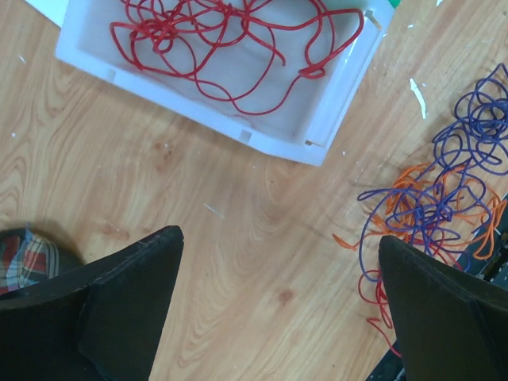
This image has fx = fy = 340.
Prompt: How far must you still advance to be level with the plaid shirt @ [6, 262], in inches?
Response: 2.3 inches

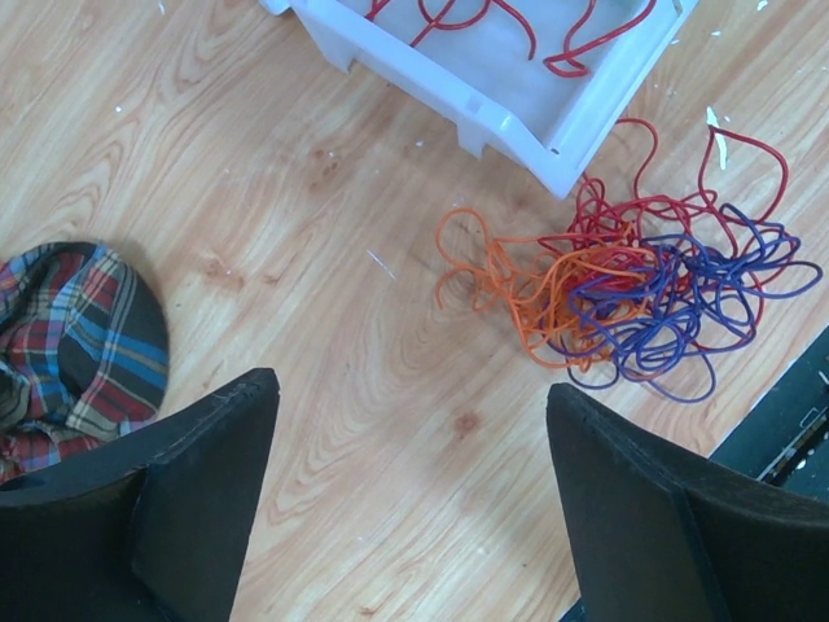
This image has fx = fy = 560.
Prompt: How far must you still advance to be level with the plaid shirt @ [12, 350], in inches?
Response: 4.0 inches

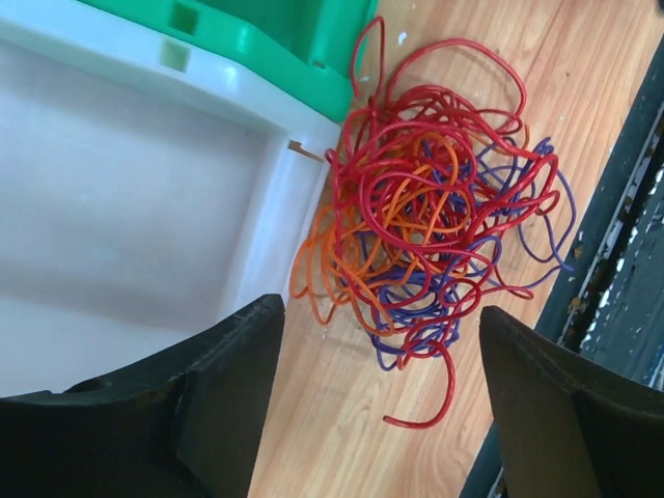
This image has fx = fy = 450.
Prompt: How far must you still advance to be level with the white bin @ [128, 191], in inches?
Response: 2.3 inches

